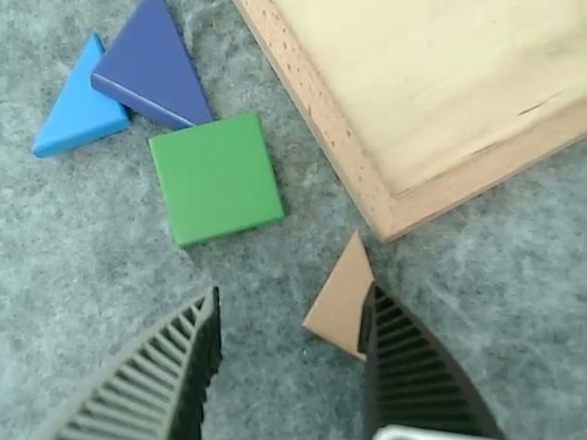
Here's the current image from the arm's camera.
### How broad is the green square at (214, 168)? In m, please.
roughly 0.030 meters

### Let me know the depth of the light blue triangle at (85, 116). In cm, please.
roughly 14.7 centimeters

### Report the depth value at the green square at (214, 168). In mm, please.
roughly 131 millimeters

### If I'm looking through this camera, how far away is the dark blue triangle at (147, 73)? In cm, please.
roughly 14.5 centimeters

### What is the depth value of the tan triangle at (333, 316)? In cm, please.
roughly 13.3 centimeters

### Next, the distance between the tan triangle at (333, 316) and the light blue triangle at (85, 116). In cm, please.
roughly 9.5 centimeters

